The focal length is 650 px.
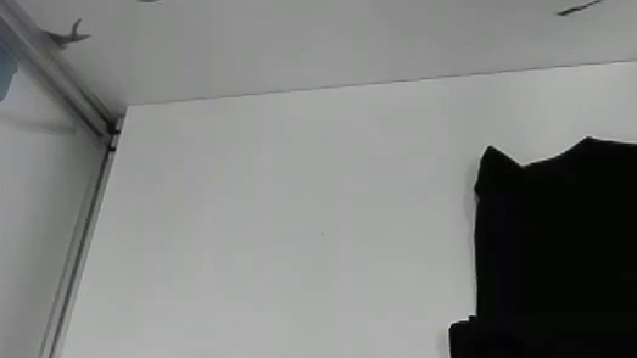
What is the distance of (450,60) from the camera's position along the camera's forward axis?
0.84m

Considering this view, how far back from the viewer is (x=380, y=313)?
2.351 ft

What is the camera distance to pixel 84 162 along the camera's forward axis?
3.285 ft

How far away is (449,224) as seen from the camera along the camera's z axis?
75.5 cm

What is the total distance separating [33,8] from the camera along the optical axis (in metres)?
0.86

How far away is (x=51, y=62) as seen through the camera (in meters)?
0.92

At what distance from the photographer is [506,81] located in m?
0.85
